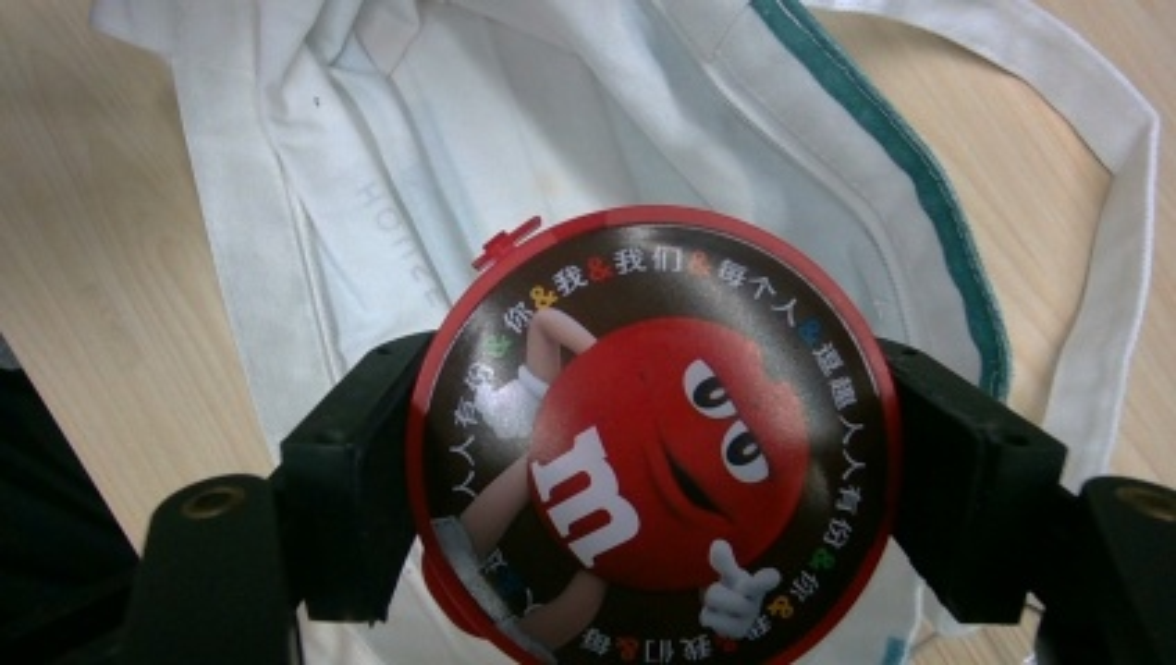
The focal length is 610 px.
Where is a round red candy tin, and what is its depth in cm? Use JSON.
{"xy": [655, 422], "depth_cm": 7.4}
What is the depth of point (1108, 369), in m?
0.23
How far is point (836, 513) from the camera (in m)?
0.07
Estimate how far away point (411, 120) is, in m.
0.24
